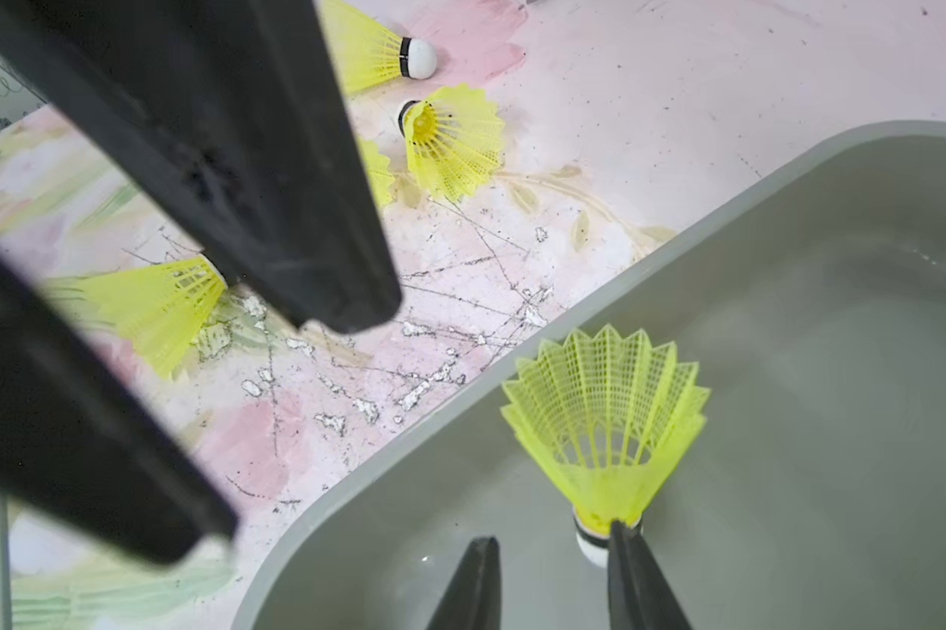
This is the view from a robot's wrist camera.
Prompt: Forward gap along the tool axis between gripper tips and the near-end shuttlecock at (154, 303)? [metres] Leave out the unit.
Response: 0.176

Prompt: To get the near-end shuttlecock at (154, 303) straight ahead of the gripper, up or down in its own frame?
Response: down

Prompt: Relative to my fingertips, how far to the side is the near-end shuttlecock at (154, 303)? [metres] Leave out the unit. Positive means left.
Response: +0.217

